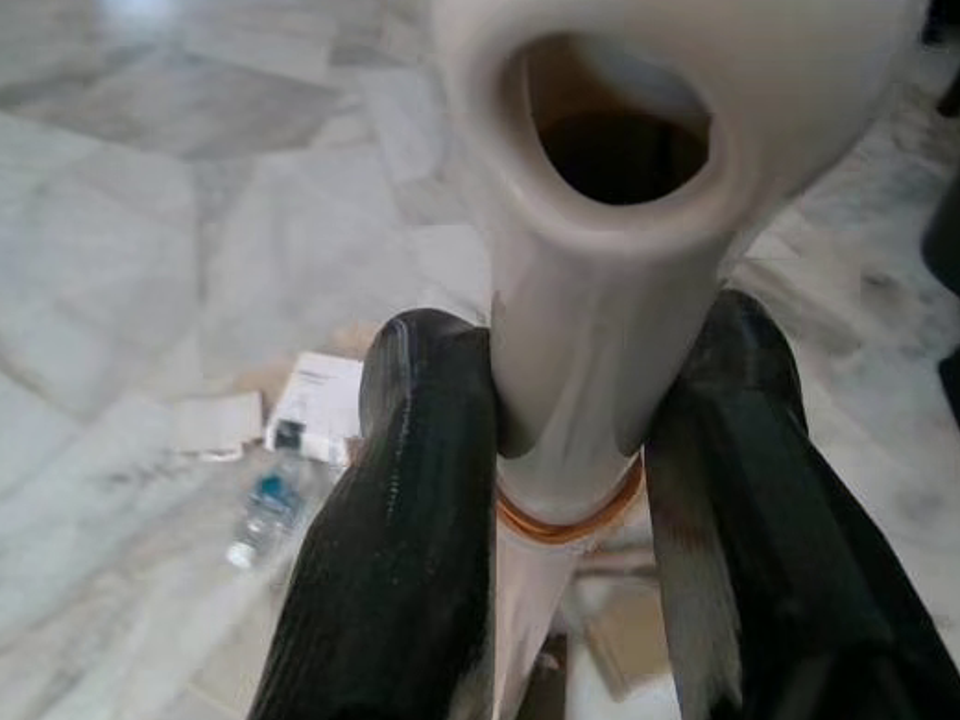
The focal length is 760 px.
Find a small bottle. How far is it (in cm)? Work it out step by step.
Pixel: (274, 503)
Edges: (246, 567), (293, 460)
Size in the image = sqrt((293 - 246)**2 + (567 - 460)**2) = 117 px
Actual size ~ 12.3 cm
Depth = focal length * actual size / size in the image = 760 * 12.3 / 117 = 79.9 cm
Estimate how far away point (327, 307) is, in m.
1.059
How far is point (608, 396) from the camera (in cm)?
7.7
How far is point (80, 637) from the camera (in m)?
0.752
